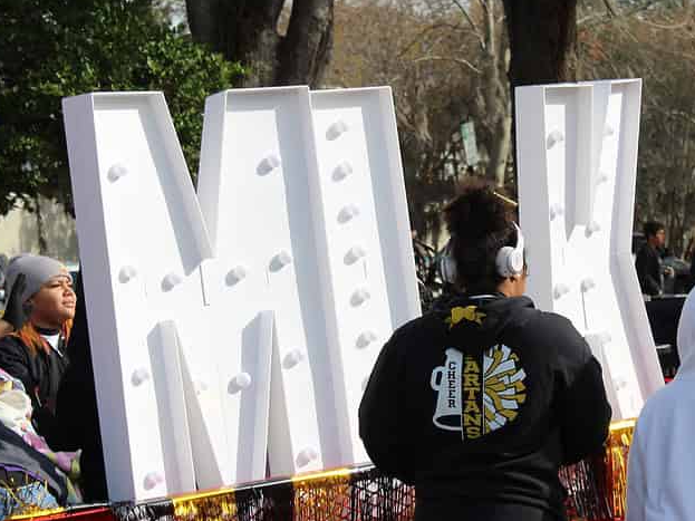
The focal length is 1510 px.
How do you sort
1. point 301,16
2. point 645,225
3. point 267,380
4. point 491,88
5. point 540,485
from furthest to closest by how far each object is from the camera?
point 491,88, point 645,225, point 301,16, point 267,380, point 540,485

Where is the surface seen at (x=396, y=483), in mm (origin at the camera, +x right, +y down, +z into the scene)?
(148, 668, 4551)

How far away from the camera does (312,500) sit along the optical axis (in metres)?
4.39

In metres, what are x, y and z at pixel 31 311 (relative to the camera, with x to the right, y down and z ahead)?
(-1.17, 0.19, 5.72)

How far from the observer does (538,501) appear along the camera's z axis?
144 inches

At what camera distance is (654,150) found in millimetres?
44960

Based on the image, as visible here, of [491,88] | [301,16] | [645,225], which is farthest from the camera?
[491,88]

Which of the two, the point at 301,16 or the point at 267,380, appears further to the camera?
the point at 301,16

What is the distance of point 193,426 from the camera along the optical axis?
4414 millimetres

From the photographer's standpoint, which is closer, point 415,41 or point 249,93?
point 249,93

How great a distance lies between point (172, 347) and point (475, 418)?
3.56 feet

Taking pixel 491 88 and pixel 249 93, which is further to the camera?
pixel 491 88

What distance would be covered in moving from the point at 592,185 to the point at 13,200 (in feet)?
32.2

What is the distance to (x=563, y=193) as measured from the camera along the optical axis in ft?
16.8

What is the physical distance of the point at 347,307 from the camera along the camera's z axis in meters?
4.81

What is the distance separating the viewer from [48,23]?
13342 mm

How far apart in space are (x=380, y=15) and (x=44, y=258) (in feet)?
113

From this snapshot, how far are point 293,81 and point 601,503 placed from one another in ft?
28.1

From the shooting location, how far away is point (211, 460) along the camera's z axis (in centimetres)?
439

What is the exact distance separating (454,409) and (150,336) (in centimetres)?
109

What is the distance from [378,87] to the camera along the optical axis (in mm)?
4800

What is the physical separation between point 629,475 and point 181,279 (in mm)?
1453

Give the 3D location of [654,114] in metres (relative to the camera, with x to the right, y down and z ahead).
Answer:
(9.06, -4.32, 44.26)
